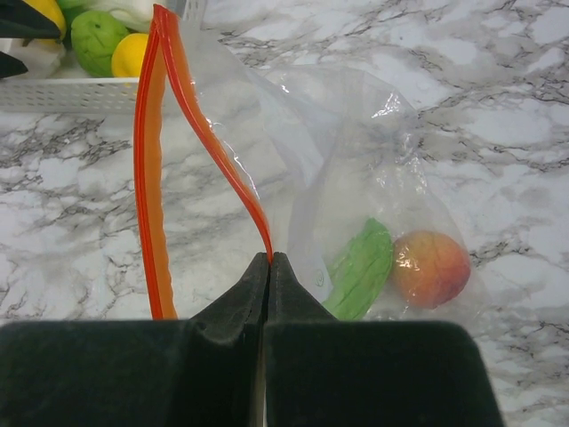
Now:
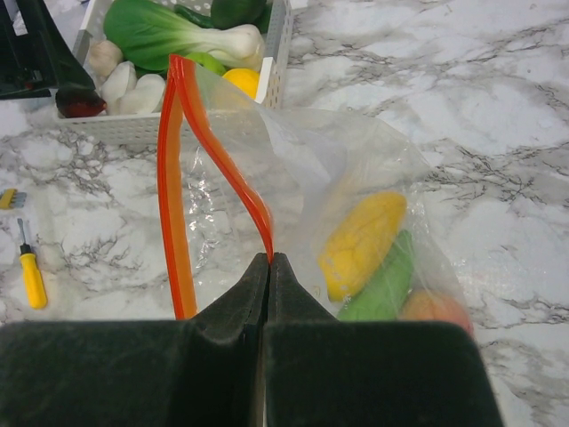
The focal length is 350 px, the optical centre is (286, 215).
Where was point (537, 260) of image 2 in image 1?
[439, 214]
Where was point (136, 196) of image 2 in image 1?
[23, 233]
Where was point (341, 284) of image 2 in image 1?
hidden
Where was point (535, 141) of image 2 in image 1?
[418, 104]
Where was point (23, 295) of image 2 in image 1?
out of view
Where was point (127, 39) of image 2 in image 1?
out of view
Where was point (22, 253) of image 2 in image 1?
out of view
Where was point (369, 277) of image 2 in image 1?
hidden
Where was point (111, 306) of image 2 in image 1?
hidden
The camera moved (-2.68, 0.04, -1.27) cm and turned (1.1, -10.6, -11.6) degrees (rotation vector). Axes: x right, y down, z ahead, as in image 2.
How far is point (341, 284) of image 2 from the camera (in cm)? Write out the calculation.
Same point in image 1: hidden, so can't triangulate
Estimated depth: about 27.9 cm
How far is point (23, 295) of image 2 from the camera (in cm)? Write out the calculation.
Same point in image 1: out of view, so can't triangulate
Estimated depth: about 48.5 cm
